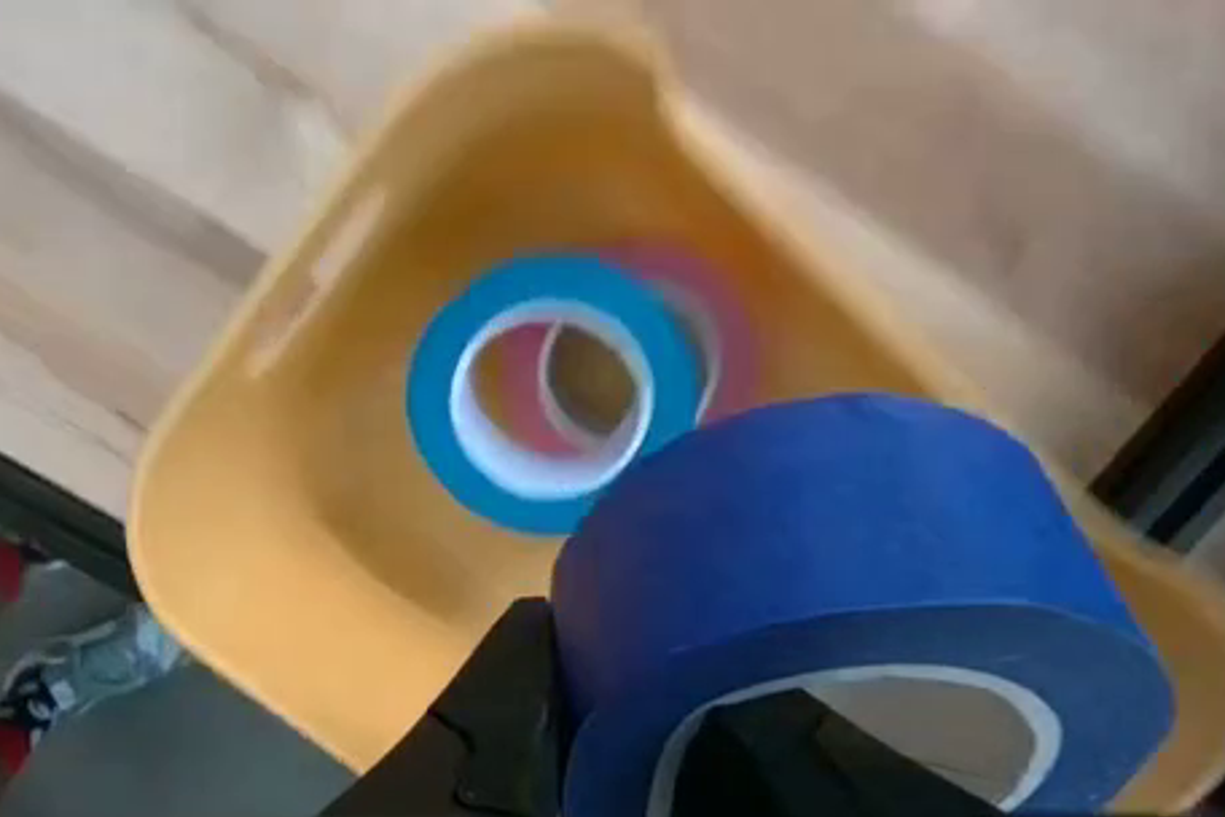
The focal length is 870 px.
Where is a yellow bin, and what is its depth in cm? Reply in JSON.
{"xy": [331, 581], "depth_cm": 23.3}
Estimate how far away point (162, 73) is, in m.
0.23
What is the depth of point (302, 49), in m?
0.22
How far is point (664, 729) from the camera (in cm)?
7.8
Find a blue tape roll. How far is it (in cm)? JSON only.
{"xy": [839, 541], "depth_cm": 7.4}
